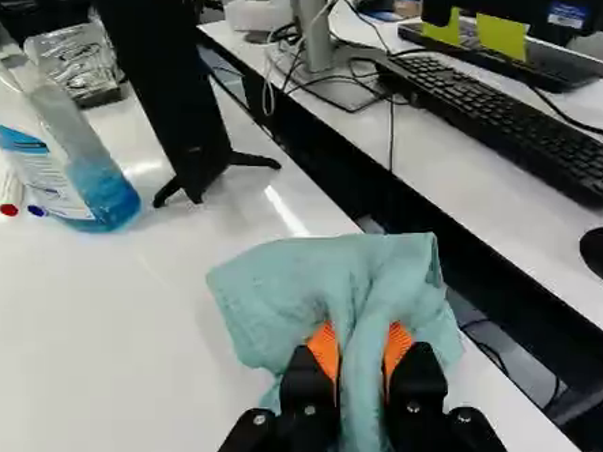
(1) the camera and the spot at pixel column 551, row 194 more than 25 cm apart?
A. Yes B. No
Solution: A
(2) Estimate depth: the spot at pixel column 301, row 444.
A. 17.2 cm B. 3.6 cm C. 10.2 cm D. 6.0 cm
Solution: C
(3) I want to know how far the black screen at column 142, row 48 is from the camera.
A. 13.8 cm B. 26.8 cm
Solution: B
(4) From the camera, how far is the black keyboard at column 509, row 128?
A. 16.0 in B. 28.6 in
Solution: A
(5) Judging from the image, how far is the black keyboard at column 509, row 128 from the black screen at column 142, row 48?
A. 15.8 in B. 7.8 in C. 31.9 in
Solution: A
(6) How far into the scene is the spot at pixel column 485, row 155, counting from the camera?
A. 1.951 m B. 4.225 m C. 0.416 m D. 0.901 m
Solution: C
